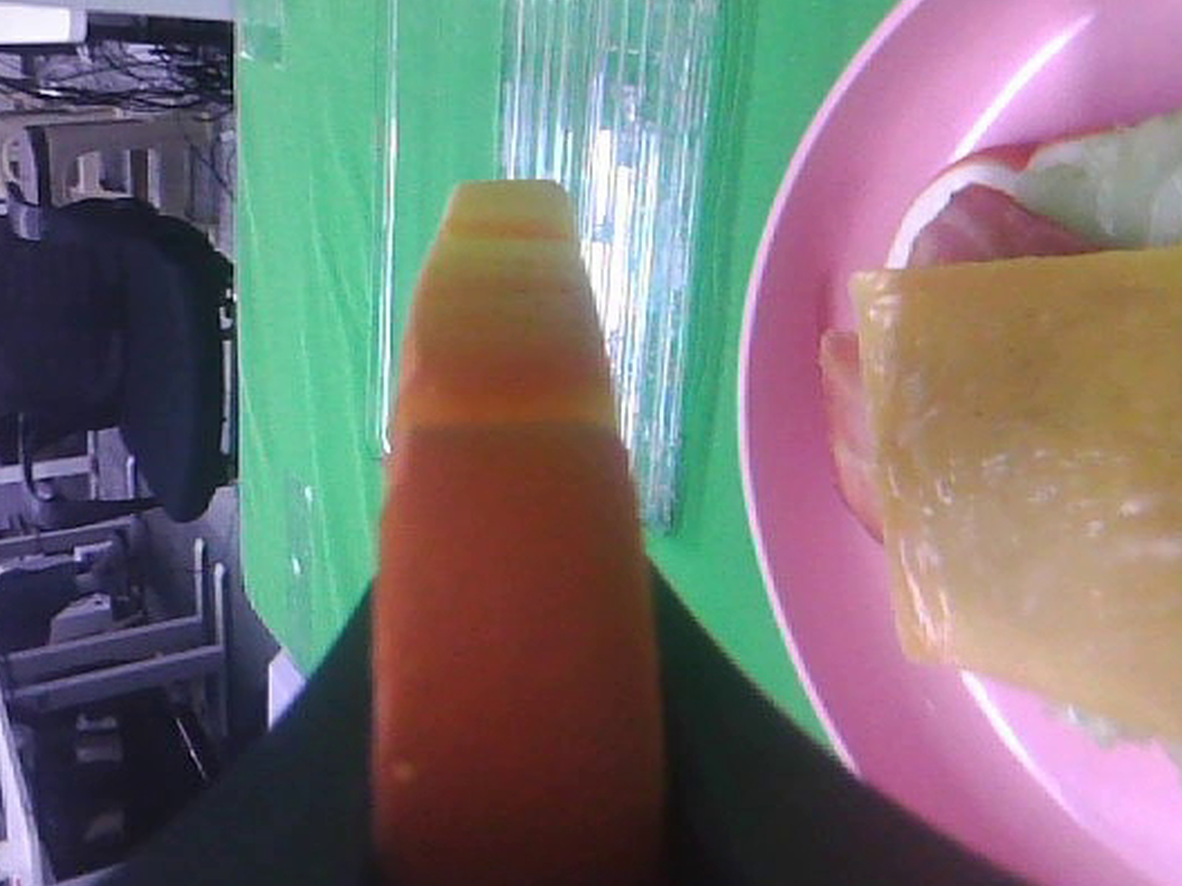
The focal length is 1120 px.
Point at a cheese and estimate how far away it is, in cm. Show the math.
Location: (1039, 382)
Opposite edges: (1029, 259), (1029, 687)
Apparent size = 687 - 259 = 428 px
Real size ≈ 7.8 cm
Distance from the camera = focal length × real size / apparent size = 1120 × 7.8 / 428 = 20.4 cm
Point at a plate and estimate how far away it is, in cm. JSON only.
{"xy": [1059, 23], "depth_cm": 22.0}
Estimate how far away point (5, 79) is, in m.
2.45
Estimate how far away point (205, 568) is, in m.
2.52
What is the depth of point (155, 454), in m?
1.70
